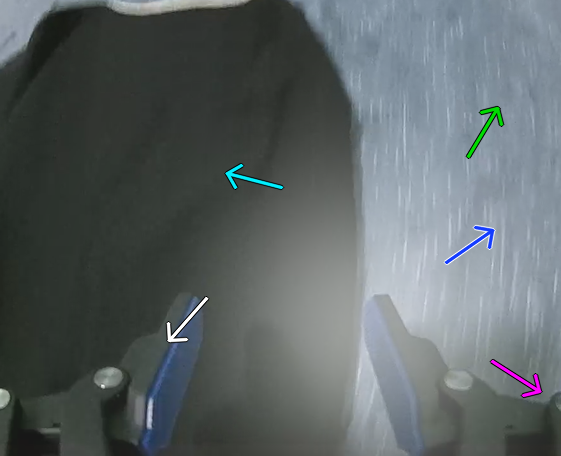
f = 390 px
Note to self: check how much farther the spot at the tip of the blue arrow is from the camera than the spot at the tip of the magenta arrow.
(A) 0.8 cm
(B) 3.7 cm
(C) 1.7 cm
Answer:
B
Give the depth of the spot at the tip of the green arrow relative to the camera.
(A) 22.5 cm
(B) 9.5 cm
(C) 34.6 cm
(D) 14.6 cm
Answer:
A
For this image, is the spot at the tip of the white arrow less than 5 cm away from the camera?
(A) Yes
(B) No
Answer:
B
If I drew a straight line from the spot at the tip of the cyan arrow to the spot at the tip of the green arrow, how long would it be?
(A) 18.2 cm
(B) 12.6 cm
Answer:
A
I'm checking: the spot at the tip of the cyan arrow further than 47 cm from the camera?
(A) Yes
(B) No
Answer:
B
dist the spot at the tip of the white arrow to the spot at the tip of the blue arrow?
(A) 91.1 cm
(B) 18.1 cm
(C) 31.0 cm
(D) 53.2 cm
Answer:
B
